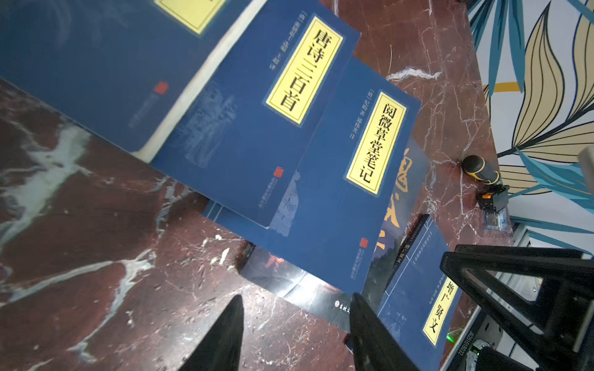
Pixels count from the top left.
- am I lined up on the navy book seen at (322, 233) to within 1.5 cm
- No.
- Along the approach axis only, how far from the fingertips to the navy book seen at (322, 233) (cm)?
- Approx. 6.8 cm.
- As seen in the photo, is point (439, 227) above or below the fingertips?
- Above.
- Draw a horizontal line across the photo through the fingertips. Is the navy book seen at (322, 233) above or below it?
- Above.
